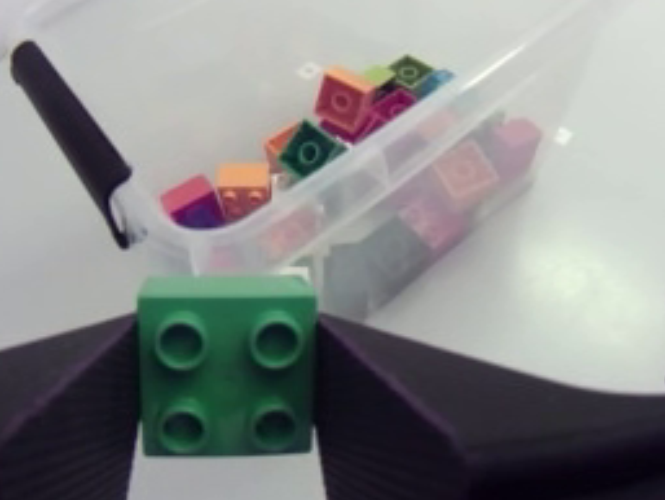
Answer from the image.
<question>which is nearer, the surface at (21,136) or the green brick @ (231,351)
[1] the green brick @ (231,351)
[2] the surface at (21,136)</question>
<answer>1</answer>
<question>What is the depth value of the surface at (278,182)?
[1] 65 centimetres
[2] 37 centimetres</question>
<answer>2</answer>
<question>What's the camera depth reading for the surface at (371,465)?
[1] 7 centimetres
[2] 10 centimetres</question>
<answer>1</answer>
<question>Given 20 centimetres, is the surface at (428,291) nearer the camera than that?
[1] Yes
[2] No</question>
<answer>2</answer>
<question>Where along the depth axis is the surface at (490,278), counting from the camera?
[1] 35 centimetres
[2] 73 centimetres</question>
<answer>1</answer>
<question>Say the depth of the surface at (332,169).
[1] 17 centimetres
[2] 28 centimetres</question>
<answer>1</answer>
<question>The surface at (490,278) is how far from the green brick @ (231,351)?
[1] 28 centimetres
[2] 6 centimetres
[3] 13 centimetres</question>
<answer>1</answer>
